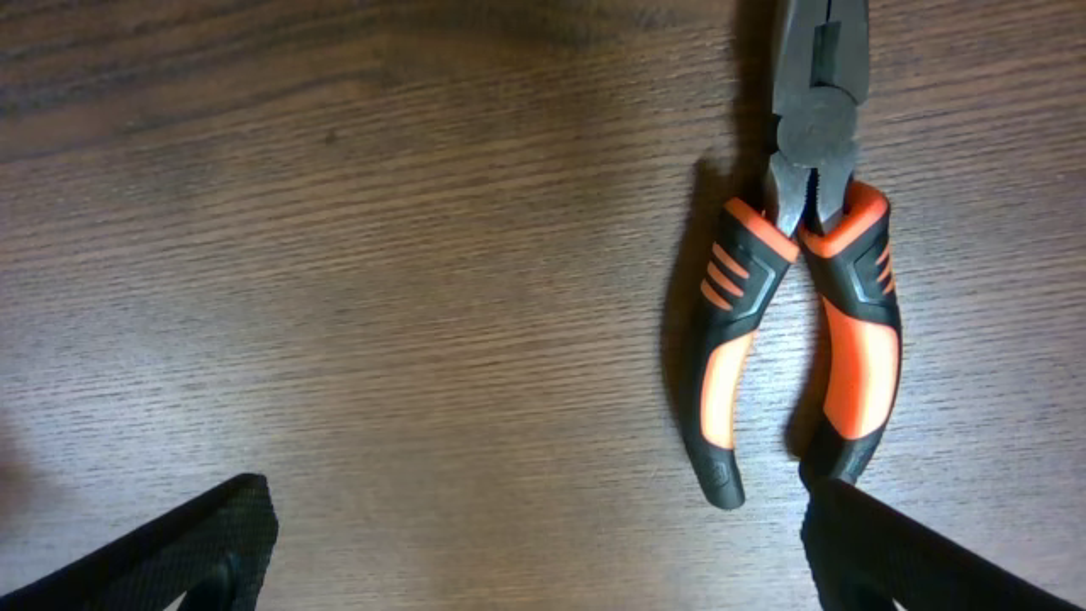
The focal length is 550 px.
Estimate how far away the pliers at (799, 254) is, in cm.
12.1
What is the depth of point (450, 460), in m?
0.17
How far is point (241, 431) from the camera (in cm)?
17.3
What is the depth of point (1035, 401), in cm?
15.6
